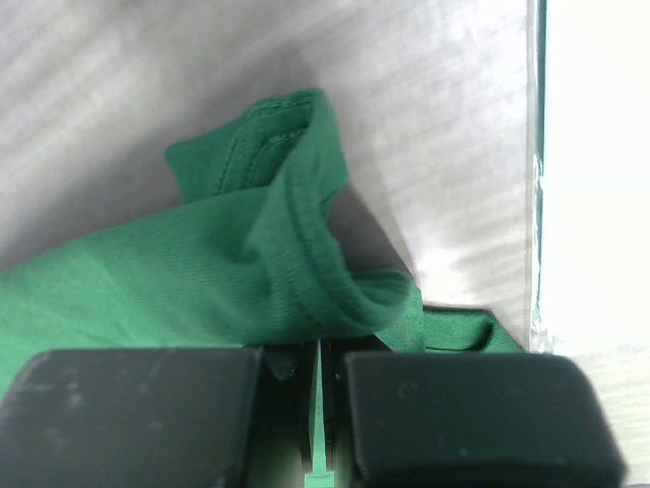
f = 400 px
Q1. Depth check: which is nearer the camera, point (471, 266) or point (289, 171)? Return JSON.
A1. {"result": "point (289, 171)"}

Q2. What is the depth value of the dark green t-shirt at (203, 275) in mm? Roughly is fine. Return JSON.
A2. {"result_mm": 121}

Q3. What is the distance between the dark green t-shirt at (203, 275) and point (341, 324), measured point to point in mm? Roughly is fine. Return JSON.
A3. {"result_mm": 47}

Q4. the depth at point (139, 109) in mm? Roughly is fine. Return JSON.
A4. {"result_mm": 109}

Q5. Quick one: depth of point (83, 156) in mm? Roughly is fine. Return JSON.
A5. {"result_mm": 120}

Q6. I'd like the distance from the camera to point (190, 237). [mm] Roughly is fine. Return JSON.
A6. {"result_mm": 121}

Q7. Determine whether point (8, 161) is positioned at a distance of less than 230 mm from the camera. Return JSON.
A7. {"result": true}

